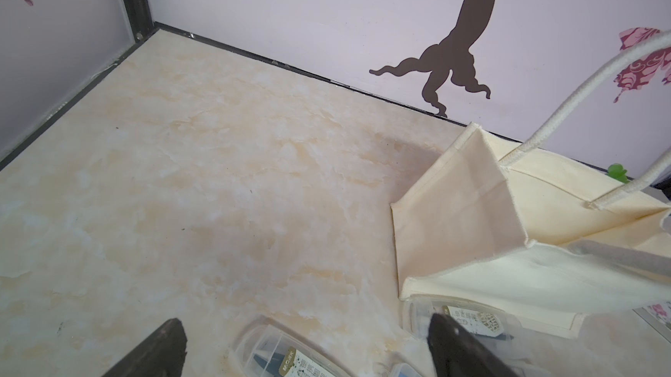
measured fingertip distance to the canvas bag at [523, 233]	7.2 in
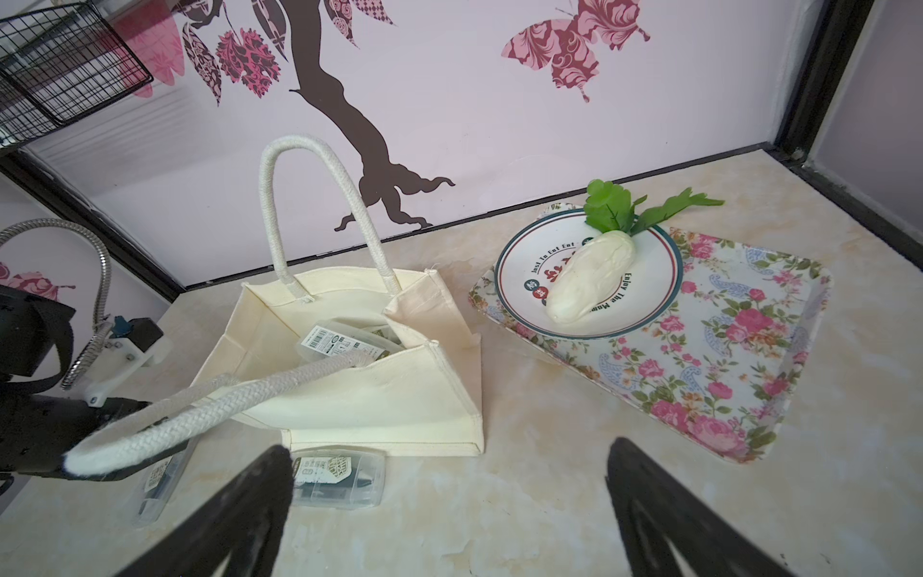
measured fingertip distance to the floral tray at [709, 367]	11.9 in
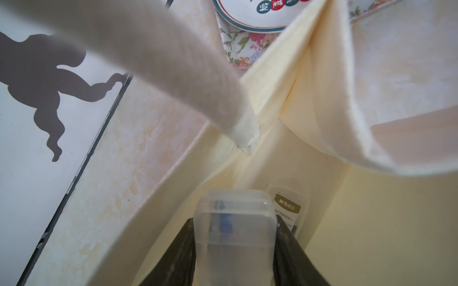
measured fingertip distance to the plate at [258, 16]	8.7 in
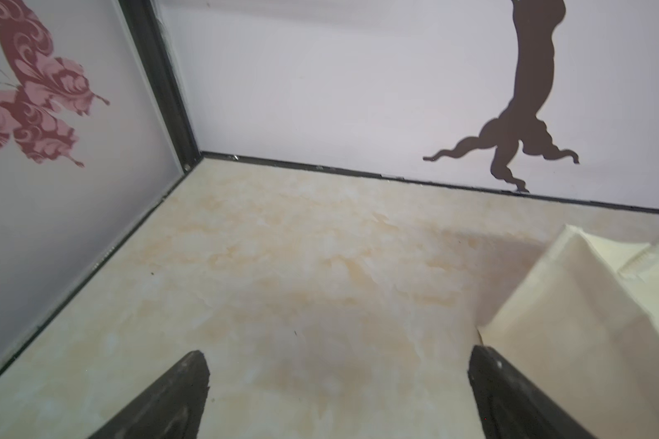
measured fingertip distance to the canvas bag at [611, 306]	7.2 in
